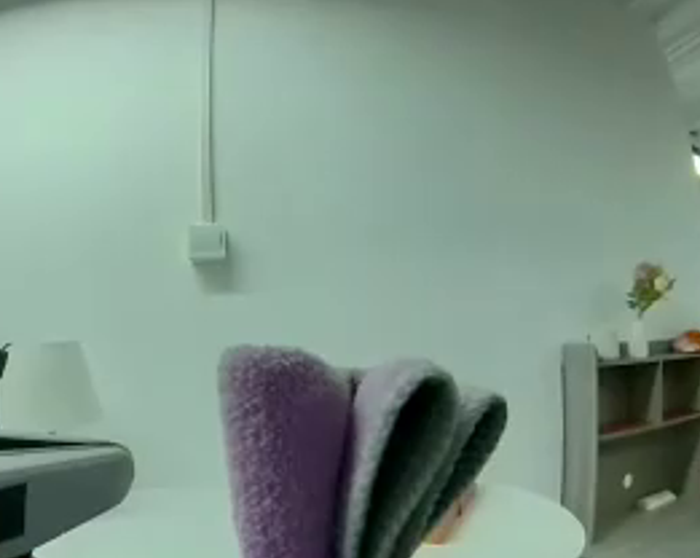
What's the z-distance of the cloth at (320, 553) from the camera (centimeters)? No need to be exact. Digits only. 7
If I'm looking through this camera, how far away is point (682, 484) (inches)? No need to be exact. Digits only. 45
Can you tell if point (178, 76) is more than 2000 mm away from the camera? No
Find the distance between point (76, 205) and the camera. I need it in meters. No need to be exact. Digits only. 0.92
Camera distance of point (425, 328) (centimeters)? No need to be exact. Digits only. 107
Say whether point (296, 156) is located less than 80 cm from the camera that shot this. No
